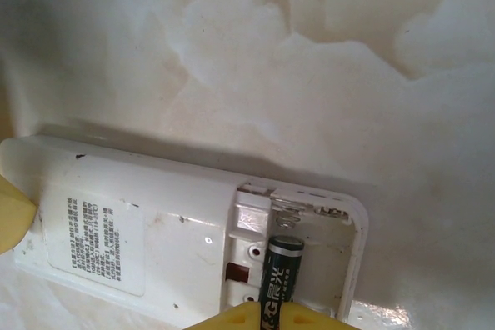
In Hebrew reading order, which of the metal contact or the remote control would be read first? the metal contact
Pushing the remote control from its right side in the image, would it travel toward the middle or the edge of the photo? the edge
